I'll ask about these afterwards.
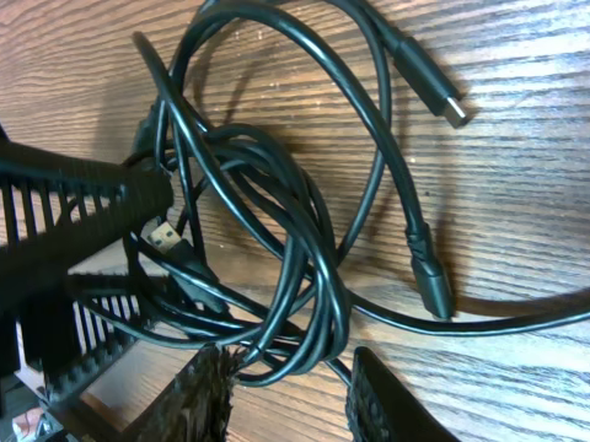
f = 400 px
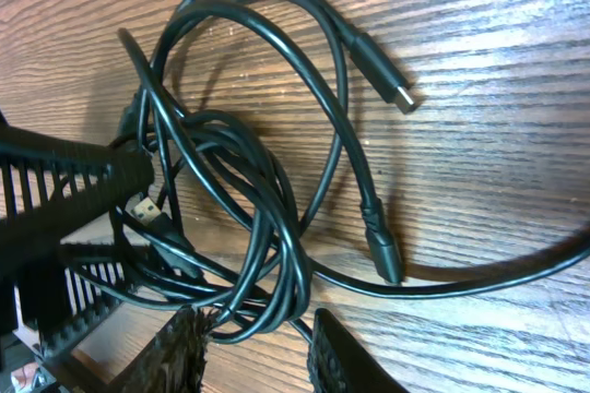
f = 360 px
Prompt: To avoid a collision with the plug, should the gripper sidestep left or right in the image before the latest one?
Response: left

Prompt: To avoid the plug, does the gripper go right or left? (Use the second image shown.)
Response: left

